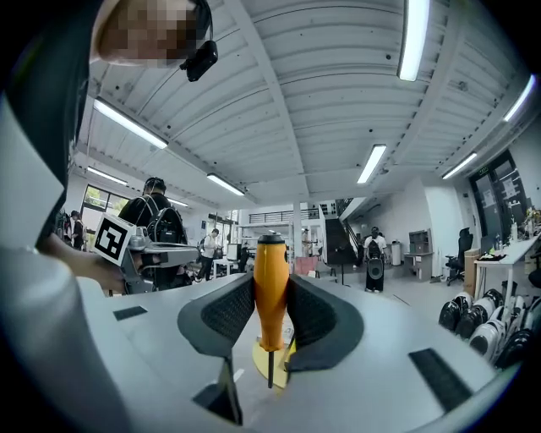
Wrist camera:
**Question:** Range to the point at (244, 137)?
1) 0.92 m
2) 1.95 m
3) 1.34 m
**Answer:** 2

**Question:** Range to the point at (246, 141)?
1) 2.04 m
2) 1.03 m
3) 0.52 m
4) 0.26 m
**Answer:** 1

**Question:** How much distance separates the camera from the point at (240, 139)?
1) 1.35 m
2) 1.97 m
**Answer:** 2

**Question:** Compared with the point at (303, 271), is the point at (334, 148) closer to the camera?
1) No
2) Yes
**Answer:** 2

